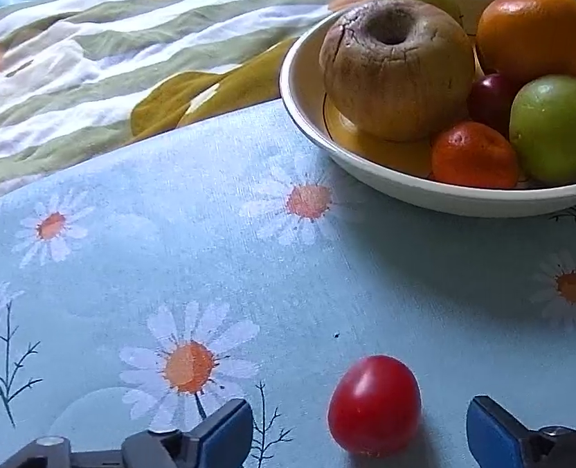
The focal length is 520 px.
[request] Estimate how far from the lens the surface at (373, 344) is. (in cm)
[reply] 19.3 centimetres
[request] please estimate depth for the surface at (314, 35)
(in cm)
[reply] 29.0 centimetres
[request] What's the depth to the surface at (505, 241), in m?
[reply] 0.213 metres
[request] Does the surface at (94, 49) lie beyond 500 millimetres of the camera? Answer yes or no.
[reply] yes
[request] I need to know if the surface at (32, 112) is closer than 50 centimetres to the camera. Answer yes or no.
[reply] no
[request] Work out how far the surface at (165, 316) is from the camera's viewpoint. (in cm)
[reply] 21.8 centimetres
